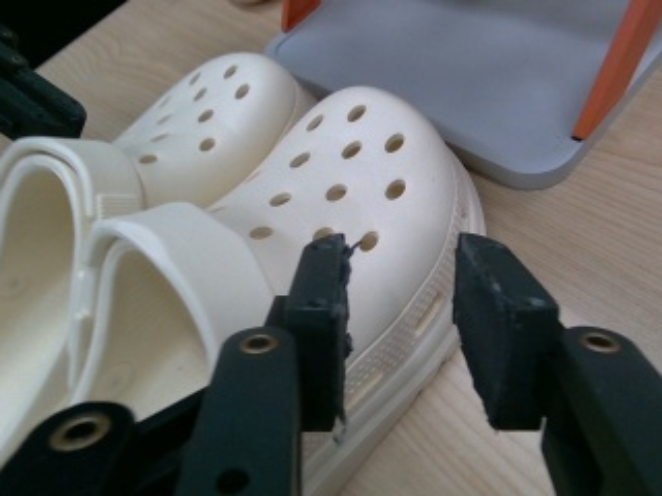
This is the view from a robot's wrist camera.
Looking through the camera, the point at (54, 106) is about 10.0 in away.
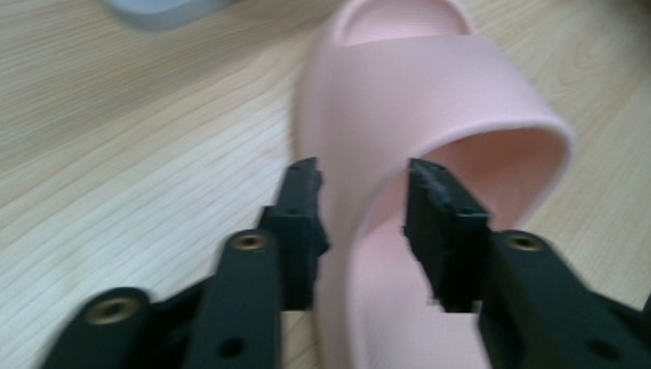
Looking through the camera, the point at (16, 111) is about 6.1 in away.
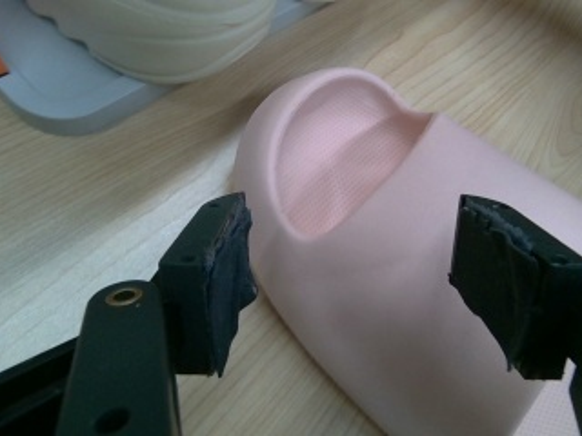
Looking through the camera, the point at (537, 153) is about 9.7 in away.
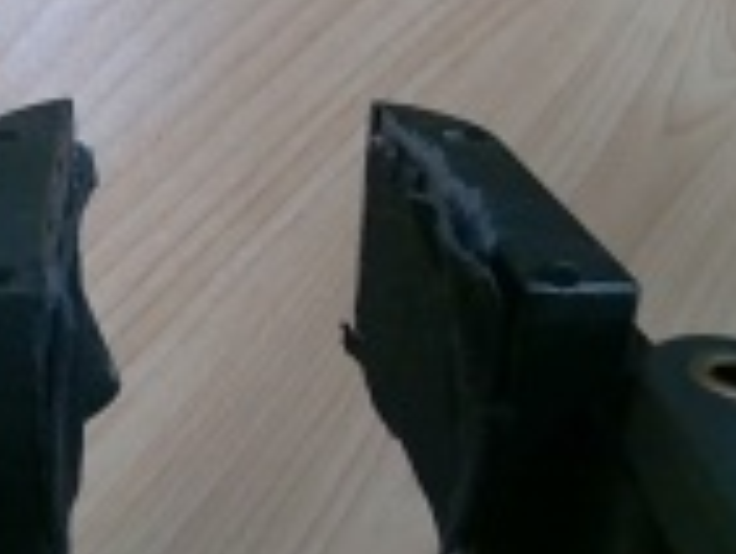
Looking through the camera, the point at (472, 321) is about 3.5 in away.
